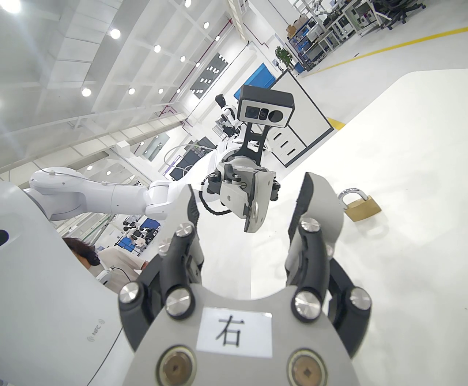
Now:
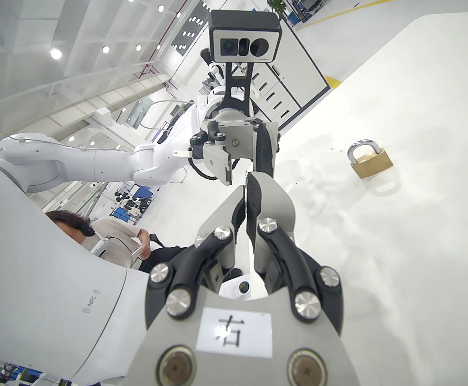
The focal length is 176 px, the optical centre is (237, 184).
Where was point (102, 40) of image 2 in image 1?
[129, 83]
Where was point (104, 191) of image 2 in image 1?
[112, 220]
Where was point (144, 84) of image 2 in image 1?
[163, 122]
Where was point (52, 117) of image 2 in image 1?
[75, 147]
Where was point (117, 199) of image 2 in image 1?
[125, 228]
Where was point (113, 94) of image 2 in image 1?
[134, 129]
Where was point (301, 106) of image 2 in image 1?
[306, 145]
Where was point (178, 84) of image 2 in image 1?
[194, 123]
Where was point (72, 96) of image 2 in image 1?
[96, 129]
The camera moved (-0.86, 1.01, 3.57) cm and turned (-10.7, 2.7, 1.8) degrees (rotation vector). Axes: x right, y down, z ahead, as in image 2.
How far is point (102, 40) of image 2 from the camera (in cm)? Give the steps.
Same point in image 1: (129, 83)
Lens distortion: too large to triangulate
Depth: about 332.8 cm
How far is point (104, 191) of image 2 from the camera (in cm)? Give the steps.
Same point in image 1: (112, 220)
Lens distortion: too large to triangulate
Depth: about 470.8 cm
